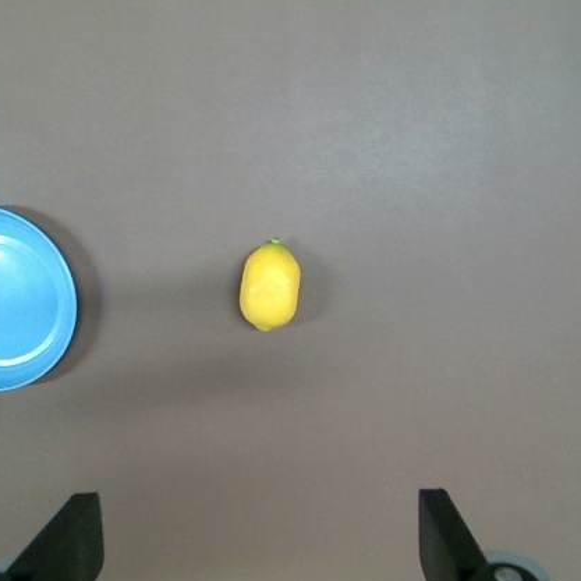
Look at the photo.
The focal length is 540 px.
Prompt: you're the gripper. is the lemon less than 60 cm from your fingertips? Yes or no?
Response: Yes.

